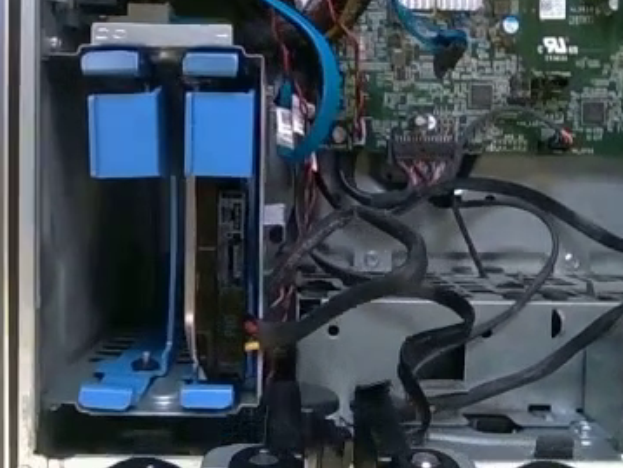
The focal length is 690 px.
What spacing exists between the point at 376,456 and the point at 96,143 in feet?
0.441

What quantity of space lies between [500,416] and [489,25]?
194 millimetres

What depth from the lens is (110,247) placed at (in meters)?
0.301

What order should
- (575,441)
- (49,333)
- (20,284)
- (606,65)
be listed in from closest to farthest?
(20,284)
(49,333)
(575,441)
(606,65)

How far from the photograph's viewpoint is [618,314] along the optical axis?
10.12 inches

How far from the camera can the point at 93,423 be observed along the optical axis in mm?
216

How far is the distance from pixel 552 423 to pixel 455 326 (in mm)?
51

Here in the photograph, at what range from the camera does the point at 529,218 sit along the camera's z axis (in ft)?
1.224

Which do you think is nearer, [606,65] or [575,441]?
[575,441]

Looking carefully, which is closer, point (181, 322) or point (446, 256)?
point (181, 322)

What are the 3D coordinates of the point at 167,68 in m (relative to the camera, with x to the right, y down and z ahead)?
(-0.047, -0.054, 0.220)

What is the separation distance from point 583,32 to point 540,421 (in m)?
0.201

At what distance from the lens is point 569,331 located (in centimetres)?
28.4

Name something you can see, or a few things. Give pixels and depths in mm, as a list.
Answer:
- disk (234, 251): 222 mm

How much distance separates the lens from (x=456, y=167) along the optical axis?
36.0 cm

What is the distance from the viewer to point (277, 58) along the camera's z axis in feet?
0.976

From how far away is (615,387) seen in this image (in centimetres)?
25.8

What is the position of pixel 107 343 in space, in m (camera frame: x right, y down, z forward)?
(-0.086, 0.046, 0.286)
